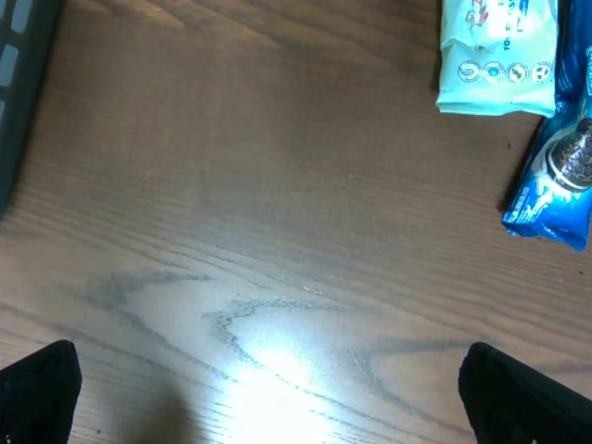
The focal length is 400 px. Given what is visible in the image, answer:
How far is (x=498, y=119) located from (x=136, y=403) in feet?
1.17

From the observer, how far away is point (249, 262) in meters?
0.31

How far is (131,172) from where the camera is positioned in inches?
11.82

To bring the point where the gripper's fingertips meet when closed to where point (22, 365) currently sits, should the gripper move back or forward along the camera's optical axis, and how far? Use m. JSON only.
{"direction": "back", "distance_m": 0.018}

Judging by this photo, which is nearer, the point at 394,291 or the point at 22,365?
the point at 22,365

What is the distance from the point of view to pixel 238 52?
0.30 m

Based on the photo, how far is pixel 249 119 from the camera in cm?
30.2

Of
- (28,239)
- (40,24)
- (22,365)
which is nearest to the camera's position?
(22,365)

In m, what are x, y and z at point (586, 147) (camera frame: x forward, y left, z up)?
(0.266, -0.183, 0.047)

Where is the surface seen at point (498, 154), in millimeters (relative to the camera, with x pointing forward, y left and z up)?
(311, -151, 50)

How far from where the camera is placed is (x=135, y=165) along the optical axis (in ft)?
0.98

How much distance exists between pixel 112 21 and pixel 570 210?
354 millimetres

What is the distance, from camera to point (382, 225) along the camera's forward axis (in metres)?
0.31

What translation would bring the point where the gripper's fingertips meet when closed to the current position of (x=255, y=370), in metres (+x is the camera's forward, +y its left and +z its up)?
(0.217, 0.024, -0.082)

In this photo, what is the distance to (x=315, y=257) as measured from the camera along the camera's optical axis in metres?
0.31

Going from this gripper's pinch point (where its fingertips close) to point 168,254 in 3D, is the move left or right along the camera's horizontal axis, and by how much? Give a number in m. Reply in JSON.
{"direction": "left", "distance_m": 0.091}

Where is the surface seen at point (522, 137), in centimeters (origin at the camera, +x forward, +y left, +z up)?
(31.1, -16.8, 6.3)

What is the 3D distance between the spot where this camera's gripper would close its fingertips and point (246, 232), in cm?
21.5

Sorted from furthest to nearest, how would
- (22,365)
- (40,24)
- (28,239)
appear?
1. (28,239)
2. (40,24)
3. (22,365)

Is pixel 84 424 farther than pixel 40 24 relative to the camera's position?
Yes

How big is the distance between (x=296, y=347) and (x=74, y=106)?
0.25m

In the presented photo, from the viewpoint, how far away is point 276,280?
0.31m

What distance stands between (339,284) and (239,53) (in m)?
0.19

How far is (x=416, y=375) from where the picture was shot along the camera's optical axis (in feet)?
1.04

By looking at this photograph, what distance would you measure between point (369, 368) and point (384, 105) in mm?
201

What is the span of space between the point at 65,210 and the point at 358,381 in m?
0.27

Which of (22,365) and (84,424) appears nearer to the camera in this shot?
(22,365)
